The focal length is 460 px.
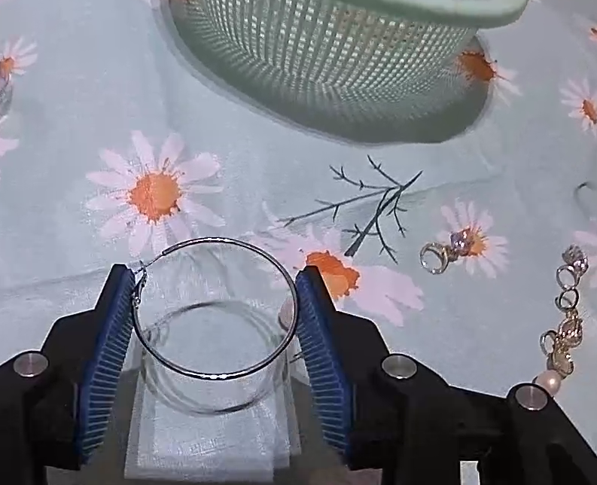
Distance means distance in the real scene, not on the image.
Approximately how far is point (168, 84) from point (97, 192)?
0.07m

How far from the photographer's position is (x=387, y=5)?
15.1 centimetres

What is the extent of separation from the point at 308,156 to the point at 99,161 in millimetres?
89

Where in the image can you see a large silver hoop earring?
(217, 310)

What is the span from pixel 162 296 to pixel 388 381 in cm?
9.8

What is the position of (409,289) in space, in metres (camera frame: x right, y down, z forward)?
(0.044, 0.019, 0.180)

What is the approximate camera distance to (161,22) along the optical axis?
219 mm

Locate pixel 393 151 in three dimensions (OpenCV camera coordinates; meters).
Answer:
(0.046, -0.042, 0.215)

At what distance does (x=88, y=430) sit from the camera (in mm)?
66

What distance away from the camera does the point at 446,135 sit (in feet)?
0.75

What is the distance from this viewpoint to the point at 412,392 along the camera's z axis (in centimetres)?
8.0

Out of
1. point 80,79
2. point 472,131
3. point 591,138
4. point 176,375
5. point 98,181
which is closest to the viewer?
point 176,375

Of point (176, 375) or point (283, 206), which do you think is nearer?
point (176, 375)

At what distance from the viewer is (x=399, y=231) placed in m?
0.19

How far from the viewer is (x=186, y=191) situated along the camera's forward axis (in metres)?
0.18

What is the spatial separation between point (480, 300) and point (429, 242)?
0.03 m

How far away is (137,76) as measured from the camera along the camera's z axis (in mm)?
200

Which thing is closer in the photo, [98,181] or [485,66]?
[98,181]

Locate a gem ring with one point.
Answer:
(442, 251)
